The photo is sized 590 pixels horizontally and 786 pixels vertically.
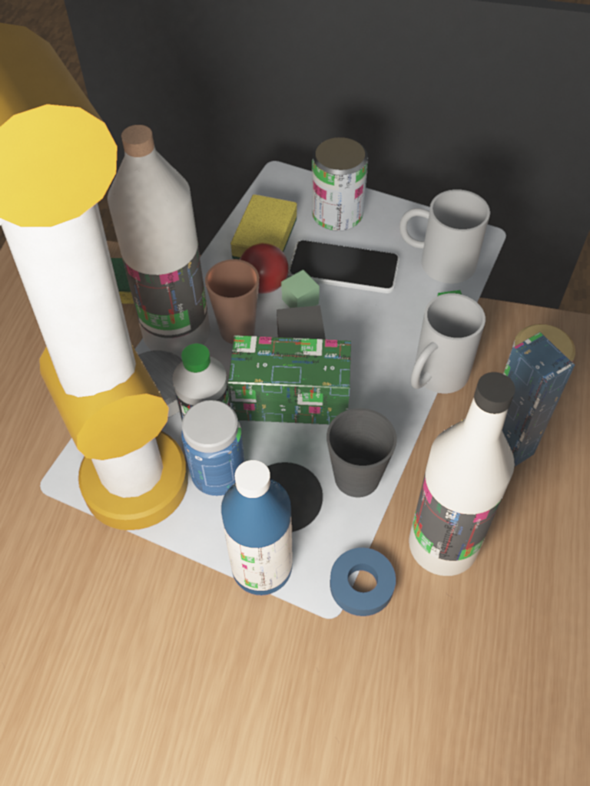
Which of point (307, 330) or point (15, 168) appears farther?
point (307, 330)

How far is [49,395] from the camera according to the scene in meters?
1.03

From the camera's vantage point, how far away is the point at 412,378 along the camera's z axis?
0.96m

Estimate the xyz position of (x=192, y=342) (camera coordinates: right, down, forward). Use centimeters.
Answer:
(-12.9, -6.3, 104.3)

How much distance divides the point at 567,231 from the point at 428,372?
56.7 centimetres

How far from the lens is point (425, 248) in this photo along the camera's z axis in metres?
1.11

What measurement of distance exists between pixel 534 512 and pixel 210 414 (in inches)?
14.93

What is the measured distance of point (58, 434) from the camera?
0.99 meters

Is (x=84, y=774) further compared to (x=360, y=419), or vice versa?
(x=360, y=419)

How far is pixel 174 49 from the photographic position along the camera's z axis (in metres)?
1.28

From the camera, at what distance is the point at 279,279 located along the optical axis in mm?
1077

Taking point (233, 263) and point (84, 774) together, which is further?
point (233, 263)

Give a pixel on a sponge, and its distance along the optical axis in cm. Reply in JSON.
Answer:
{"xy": [264, 224], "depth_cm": 114.4}

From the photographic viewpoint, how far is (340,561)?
0.88 m

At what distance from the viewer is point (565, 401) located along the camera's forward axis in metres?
1.01

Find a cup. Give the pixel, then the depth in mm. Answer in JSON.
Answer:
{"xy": [233, 285], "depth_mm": 1045}

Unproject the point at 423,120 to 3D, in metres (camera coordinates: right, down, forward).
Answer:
(0.200, -0.425, 1.290)

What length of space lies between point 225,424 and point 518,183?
752 mm

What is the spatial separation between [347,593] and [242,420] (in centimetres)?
25.4
